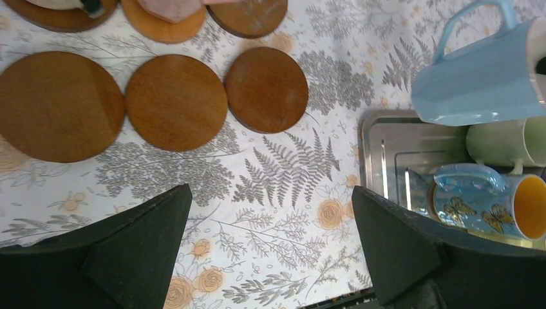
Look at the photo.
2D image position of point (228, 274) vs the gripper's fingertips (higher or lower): lower
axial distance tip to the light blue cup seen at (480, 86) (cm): 12.5
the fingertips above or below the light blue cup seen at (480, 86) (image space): below
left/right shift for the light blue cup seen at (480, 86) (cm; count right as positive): +18.7
